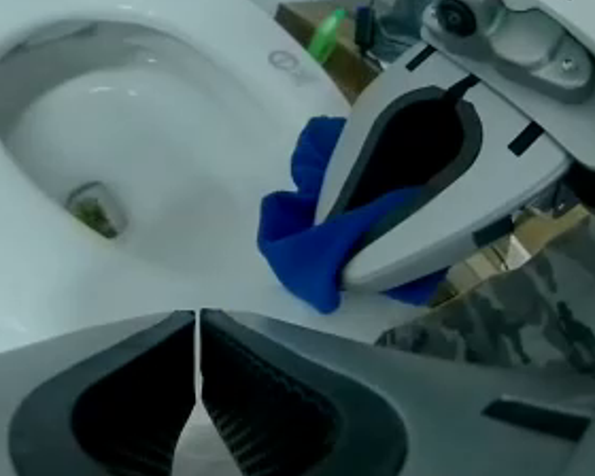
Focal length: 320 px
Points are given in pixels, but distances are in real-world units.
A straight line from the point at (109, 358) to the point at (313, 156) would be 14.3 cm long.
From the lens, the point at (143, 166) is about 41.4 cm away.
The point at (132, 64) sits 34.5 cm from the camera.
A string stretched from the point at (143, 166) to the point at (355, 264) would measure 37.9 cm.
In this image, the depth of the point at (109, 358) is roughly 7.3 cm.
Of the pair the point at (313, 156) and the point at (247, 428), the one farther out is the point at (313, 156).
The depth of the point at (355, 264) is 14.2 cm.
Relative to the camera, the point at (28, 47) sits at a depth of 21.8 cm.
